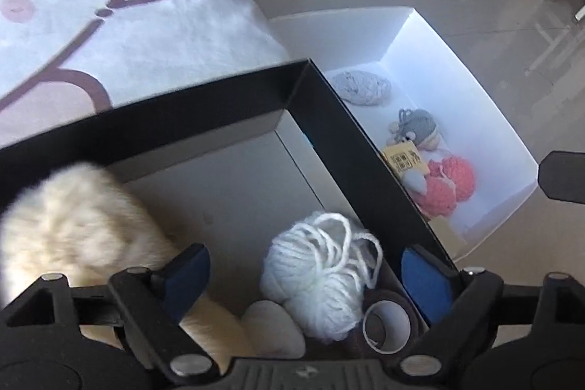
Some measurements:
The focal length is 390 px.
Does moving the fluffy cream toy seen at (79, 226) a short way to the right in the image take it farther from the yellow tag seen at (404, 157)?
=> no
If someone said the yellow tag seen at (404, 157) is to the right of the fluffy cream toy in this photo, would they be right?
=> yes
Cropping away the lower part of the picture bit by bit, which of the yellow tag seen at (404, 157) or the fluffy cream toy is the last to remain?
=> the yellow tag
